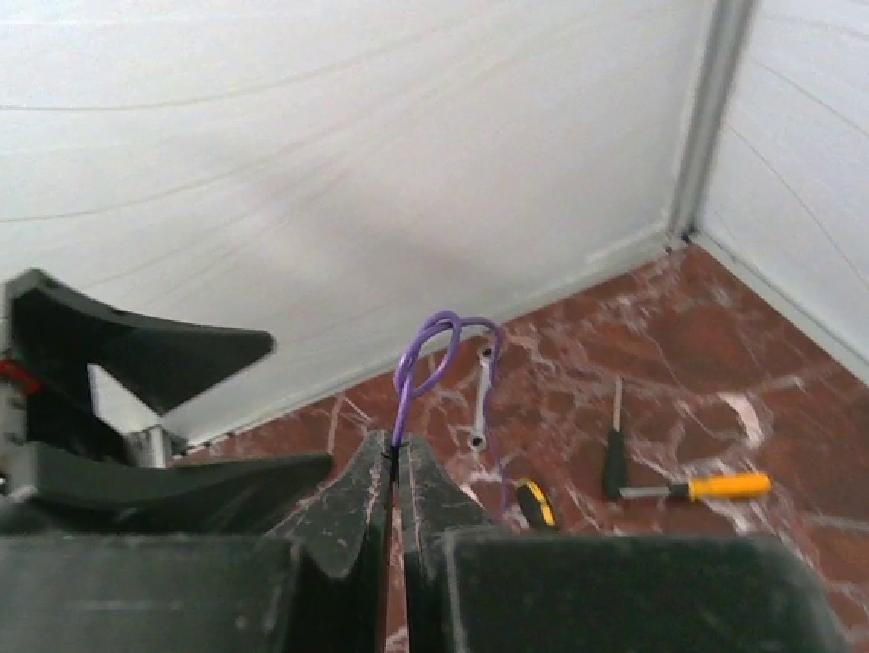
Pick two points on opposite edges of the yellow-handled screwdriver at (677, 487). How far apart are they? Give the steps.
Actual span ≈ 12.8 cm
Edge pixels: (622, 489), (770, 485)
Span in pixels = sqrt((770 - 622)^2 + (489 - 485)^2) = 148 px
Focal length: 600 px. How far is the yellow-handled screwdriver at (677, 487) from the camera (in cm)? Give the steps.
Distance from the camera = focal length * actual span / span in pixels = 600 * 12.8 / 148 = 51.9 cm
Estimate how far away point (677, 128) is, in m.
0.689
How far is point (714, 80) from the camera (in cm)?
63.3
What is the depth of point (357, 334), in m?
0.734
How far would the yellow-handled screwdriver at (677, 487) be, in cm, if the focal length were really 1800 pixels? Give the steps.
Distance from the camera = focal length * actual span / span in pixels = 1800 * 12.8 / 148 = 155.7 cm
